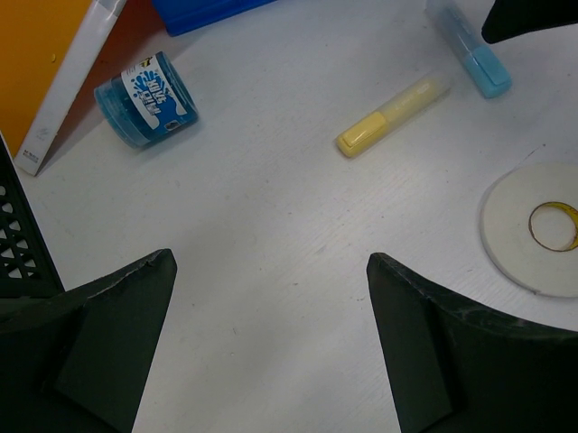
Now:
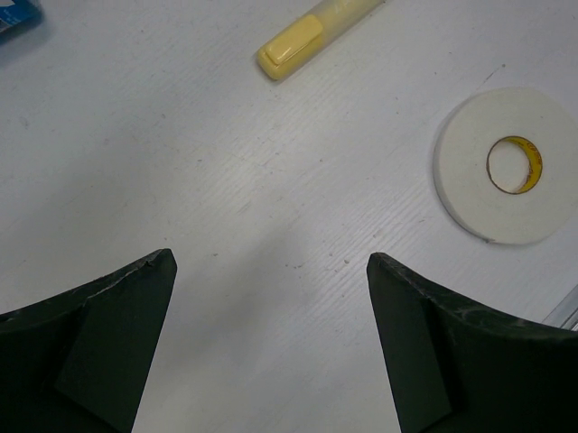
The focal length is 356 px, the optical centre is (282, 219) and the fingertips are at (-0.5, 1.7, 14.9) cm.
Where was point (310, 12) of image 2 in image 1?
[377, 110]
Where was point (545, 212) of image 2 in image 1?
out of view
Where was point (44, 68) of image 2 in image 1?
[194, 149]
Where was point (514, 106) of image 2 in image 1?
[553, 177]
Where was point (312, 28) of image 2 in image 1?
[378, 121]
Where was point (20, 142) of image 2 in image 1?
[173, 196]
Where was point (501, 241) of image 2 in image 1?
[548, 293]
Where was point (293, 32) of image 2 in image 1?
[363, 123]
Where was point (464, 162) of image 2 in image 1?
[507, 222]
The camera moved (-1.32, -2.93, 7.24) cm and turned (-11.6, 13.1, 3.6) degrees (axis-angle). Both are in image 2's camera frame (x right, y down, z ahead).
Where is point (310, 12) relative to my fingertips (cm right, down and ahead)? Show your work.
Same point in image 1: (377, 110)
Lens distortion: small
Corrected for the turn = (377, 110) rotated by (11.6, -13.1, -3.6) degrees = (288, 26)
Parallax in x = 288 - 310 = -22 px
Pixels from centre = 288 - 282 = 6 px
Depth = (focal length * move right - pixels from centre * move ahead) / parallax = (356 * (-1.32) - 6 * 7.24) / (-22) = (-469.92 - 43.44) / (-22) = -513.36 / (-22) = 23.3 cm
Right of the camera: about 1.9 cm
Down from the camera: about -13.7 cm
From the fingertips = (right, down, depth) - fingertips = (1.9, -13.7, 23.3) - (-0.5, 1.7, 14.9) = (2.4, -15.4, 8.4) cm
Between the fingers? no
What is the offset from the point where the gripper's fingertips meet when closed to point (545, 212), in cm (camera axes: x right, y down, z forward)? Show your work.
Same point in image 1: out of view, so can't triangulate
Depth: about 24.8 cm
Right of the camera: about 18.6 cm
Down from the camera: about -0.5 cm
From the fingertips = (right, down, depth) - fingertips = (18.6, -0.5, 24.8) - (-0.5, 1.7, 14.9) = (19.1, -2.2, 9.9) cm
Between the fingers? no
